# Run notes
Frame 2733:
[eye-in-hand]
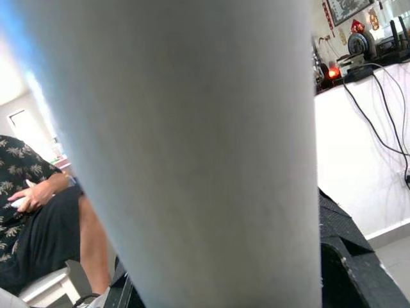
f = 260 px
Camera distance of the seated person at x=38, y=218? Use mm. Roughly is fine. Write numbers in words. nine hundred fifty-eight millimetres
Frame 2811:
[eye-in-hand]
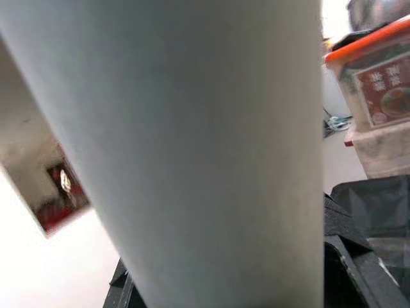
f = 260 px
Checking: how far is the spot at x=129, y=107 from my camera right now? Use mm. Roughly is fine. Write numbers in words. forty-four millimetres
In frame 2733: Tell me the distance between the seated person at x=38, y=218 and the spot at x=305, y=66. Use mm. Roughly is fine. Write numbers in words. one thousand one hundred forty-three millimetres
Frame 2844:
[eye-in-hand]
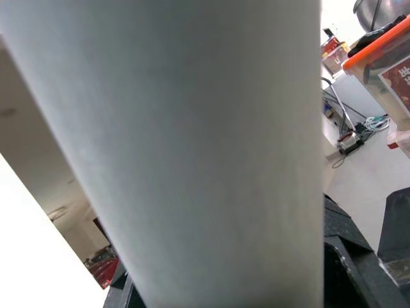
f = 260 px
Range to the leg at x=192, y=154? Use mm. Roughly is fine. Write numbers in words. fifty millimetres
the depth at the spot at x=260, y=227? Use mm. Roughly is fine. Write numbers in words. fifty-six millimetres
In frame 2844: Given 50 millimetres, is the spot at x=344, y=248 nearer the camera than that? no
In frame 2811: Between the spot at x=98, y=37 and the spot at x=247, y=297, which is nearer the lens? the spot at x=98, y=37
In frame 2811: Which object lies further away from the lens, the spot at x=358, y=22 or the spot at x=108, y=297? the spot at x=358, y=22
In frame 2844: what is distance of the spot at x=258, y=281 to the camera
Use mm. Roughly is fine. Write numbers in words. sixty millimetres
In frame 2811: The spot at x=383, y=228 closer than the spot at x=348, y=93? yes
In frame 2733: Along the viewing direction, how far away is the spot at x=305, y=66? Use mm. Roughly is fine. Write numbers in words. fifty millimetres
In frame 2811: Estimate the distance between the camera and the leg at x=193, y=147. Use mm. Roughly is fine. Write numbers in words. forty-six millimetres
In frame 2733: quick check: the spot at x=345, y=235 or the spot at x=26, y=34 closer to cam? the spot at x=26, y=34
